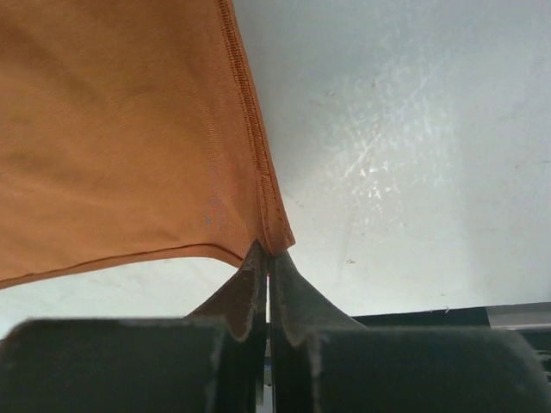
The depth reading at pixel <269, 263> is 5 in.
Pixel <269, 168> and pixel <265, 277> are 2 in apart.
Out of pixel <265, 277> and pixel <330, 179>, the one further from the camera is pixel <330, 179>.
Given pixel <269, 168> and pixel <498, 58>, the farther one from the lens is pixel <269, 168>.
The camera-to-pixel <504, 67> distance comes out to 4 in.
